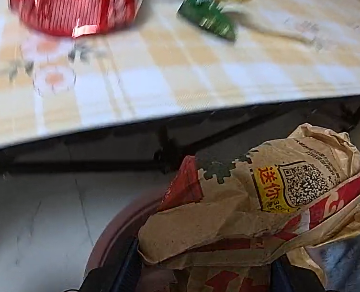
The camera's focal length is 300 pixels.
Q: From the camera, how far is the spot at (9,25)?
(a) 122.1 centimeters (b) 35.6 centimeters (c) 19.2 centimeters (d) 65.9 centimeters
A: (c) 19.2 centimeters
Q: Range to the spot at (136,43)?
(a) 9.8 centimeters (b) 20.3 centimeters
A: (b) 20.3 centimeters
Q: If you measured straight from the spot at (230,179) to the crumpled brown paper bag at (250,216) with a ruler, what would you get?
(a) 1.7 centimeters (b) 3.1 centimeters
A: (a) 1.7 centimeters
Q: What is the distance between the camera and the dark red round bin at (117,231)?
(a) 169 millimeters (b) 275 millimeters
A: (b) 275 millimeters
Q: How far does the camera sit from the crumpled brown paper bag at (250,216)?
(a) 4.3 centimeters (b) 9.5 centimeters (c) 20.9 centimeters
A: (b) 9.5 centimeters
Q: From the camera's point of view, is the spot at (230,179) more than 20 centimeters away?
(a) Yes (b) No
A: (b) No
